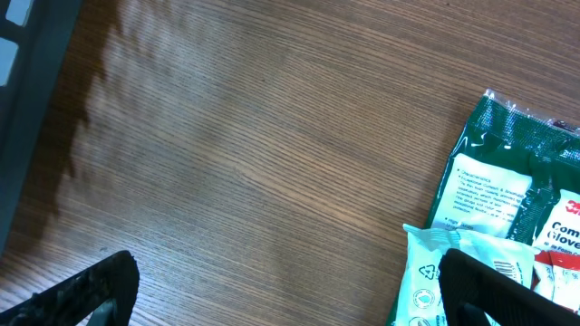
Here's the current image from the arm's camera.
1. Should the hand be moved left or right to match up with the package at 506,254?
For the package at 506,254, it's right.
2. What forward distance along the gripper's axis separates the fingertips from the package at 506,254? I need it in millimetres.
Roughly 70mm ahead of the tips.
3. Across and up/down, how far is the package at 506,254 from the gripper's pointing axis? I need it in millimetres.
Go 137mm to the right and 61mm down.
